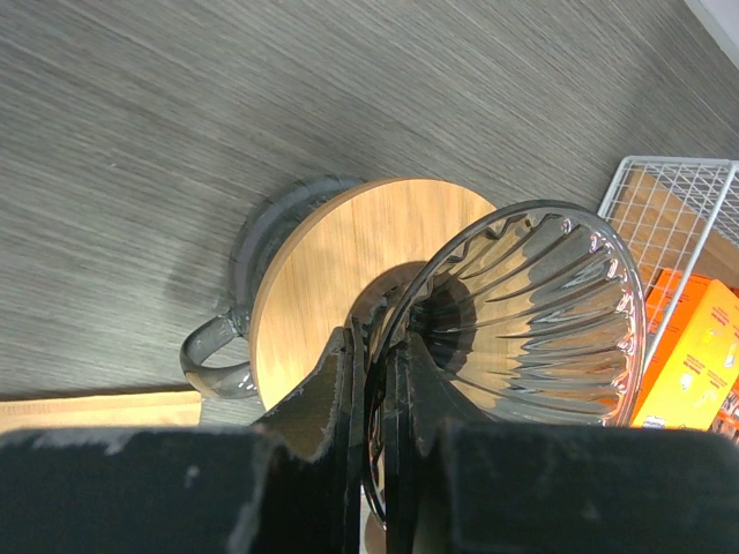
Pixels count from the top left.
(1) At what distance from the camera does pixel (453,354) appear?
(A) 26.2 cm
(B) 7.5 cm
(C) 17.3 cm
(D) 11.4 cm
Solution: C
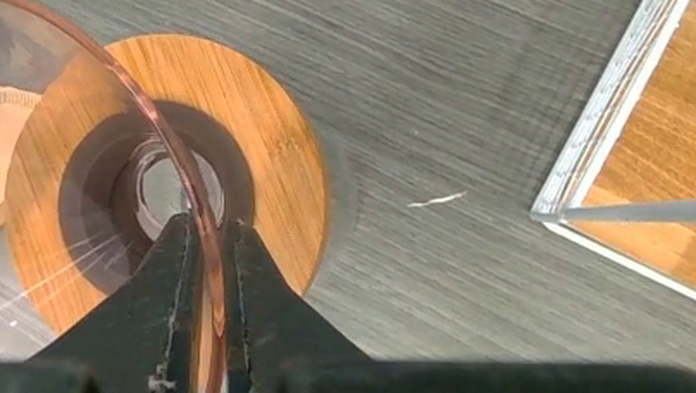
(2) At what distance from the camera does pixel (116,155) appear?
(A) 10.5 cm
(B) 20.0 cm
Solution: B
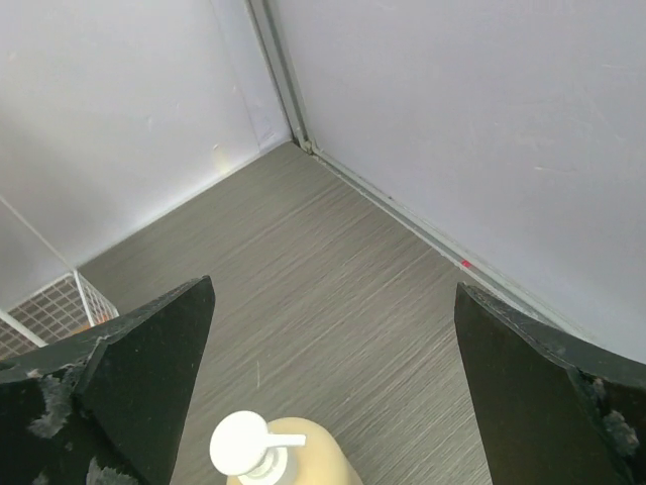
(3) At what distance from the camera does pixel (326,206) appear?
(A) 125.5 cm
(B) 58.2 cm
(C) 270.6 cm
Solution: B
